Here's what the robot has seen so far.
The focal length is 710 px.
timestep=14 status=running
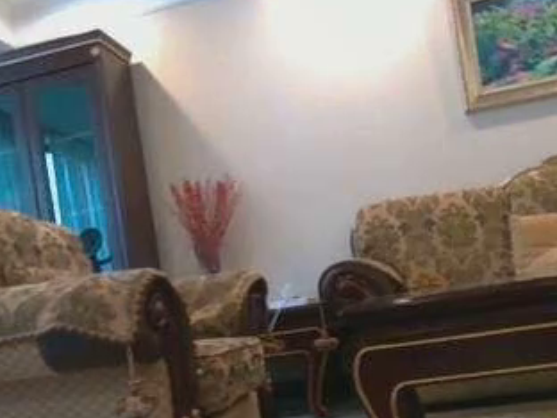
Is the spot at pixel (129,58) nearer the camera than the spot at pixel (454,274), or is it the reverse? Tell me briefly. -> The spot at pixel (454,274), I think.
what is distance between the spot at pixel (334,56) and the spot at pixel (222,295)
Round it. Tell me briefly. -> 201 centimeters
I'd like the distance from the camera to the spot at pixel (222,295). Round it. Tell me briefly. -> Close to 242 centimeters.
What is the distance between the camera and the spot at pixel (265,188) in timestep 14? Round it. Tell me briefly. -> I'd say 401 centimeters.
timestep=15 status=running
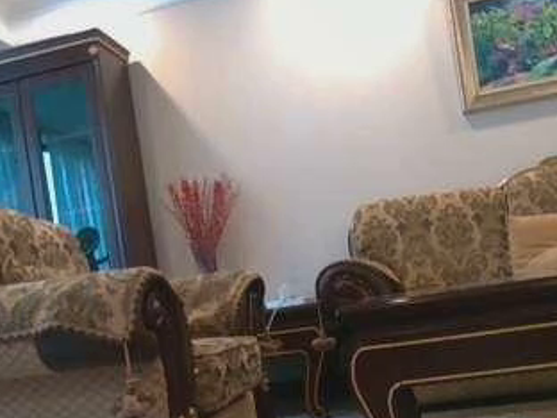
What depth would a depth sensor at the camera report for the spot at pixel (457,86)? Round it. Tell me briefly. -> Its depth is about 385 centimeters.
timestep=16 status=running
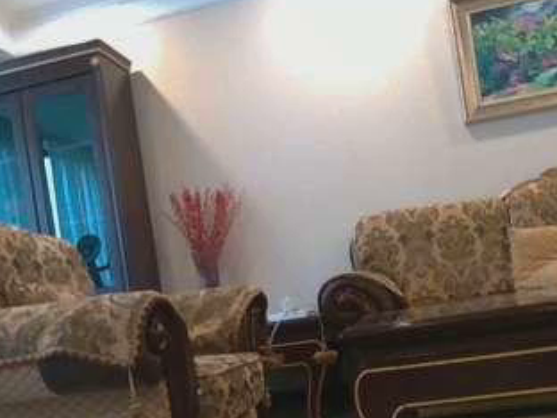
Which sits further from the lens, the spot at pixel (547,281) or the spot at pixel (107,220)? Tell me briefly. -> The spot at pixel (107,220) is deeper.
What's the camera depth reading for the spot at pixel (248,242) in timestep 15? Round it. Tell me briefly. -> It's 399 centimeters away.
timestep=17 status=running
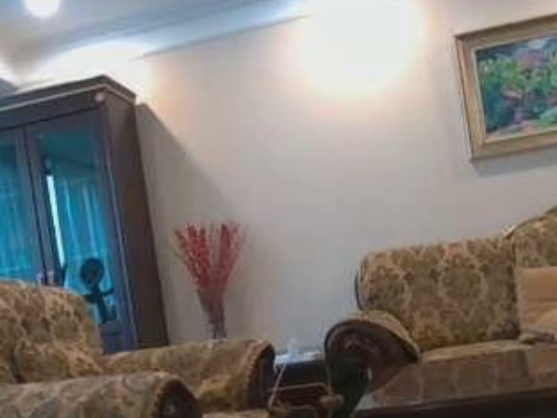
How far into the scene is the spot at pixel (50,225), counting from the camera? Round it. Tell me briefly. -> I'd say 381 centimeters.
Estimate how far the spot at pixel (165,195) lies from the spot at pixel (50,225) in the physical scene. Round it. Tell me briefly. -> Estimated: 68 centimeters.
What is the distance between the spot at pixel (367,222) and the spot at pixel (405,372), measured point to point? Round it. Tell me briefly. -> It comes to 170 centimeters.
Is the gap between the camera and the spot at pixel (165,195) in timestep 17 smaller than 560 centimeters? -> Yes.
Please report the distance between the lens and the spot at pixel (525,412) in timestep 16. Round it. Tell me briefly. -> It's roughly 266 centimeters from the lens.
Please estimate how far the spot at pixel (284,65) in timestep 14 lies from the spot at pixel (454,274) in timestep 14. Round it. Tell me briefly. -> Just about 154 centimeters.
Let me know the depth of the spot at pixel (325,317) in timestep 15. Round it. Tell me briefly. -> It's 292 centimeters away.
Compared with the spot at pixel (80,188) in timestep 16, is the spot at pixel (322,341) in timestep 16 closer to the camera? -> Yes.
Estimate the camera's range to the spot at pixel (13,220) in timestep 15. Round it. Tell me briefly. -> Roughly 226 centimeters from the viewpoint.
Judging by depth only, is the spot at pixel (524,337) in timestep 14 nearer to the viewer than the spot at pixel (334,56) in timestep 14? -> Yes.
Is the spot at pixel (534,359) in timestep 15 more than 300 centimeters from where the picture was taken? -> No.
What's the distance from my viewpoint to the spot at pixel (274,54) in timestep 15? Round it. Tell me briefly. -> I'd say 408 centimeters.
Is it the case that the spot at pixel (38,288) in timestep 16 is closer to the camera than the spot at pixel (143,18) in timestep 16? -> Yes.
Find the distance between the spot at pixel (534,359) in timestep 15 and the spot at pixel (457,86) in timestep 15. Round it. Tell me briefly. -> The distance is about 249 centimeters.
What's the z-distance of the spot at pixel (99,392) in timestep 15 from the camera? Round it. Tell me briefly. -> That's 163 centimeters.
